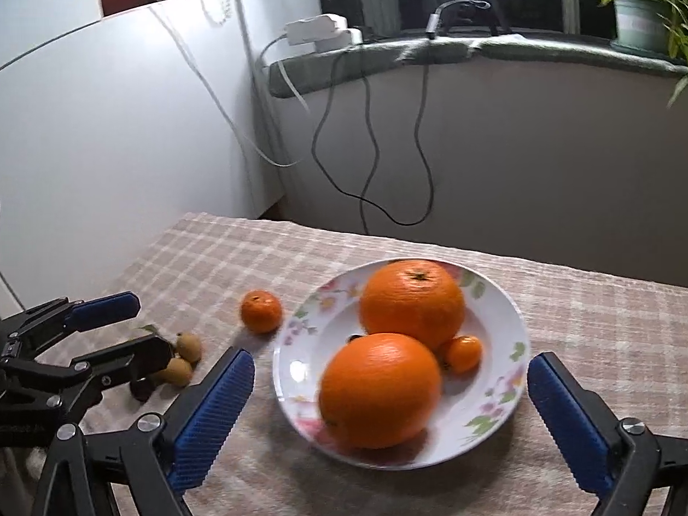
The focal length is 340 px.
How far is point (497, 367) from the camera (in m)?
0.209
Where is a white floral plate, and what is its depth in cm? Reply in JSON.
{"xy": [490, 405], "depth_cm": 18.5}
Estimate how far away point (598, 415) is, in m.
0.069
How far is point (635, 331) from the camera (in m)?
0.227
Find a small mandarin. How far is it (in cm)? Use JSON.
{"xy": [261, 312], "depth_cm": 27.3}
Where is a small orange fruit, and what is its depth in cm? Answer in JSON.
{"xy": [464, 353], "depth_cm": 21.9}
